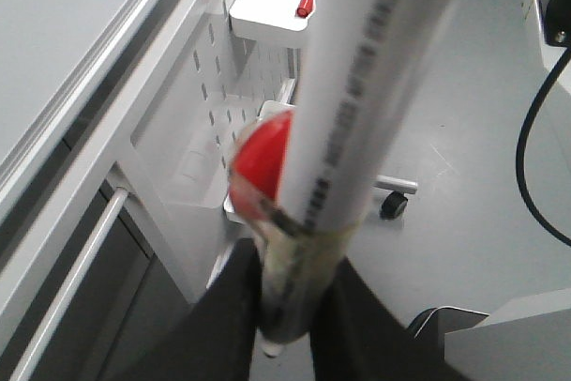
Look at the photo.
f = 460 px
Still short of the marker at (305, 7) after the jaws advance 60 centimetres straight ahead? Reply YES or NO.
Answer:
NO
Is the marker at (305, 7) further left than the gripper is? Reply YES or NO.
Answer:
NO
